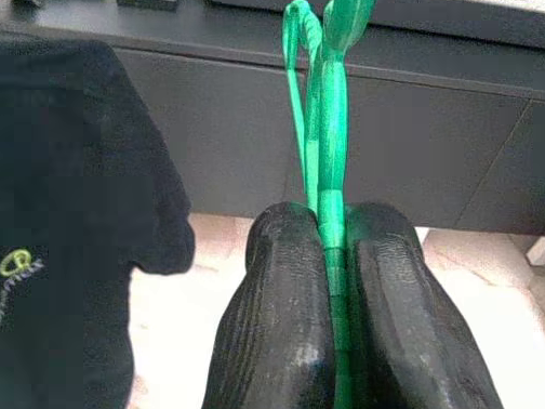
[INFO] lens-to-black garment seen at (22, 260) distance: 36.1 cm
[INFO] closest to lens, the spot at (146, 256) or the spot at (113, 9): The spot at (146, 256)
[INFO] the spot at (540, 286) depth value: 109.3 cm
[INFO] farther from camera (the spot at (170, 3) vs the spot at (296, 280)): The spot at (170, 3)
